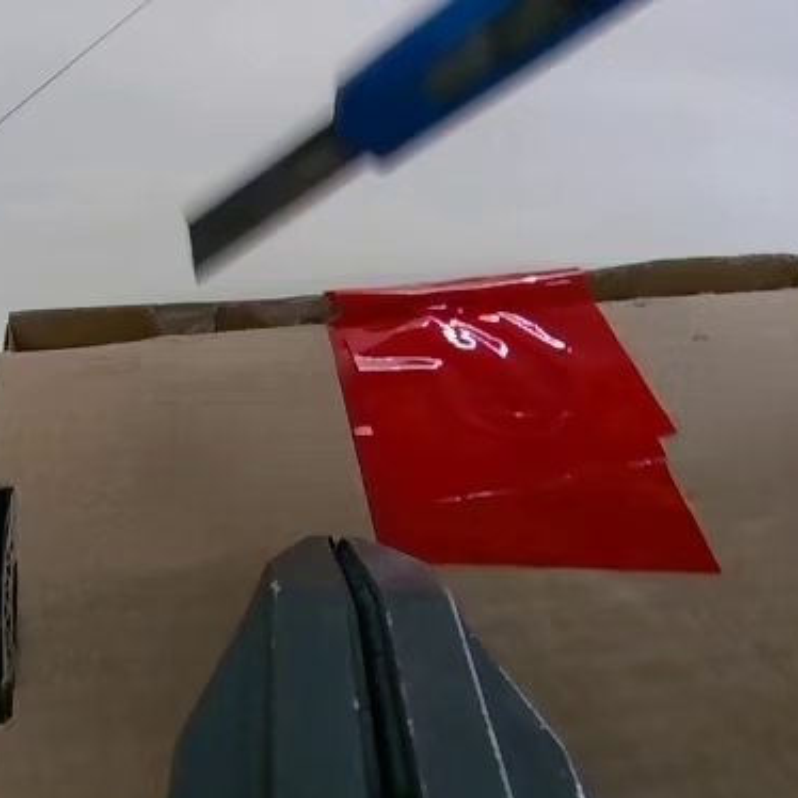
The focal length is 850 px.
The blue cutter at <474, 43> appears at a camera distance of 4.6 inches.
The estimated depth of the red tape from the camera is 4.8 inches.
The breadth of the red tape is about 1.8 inches.
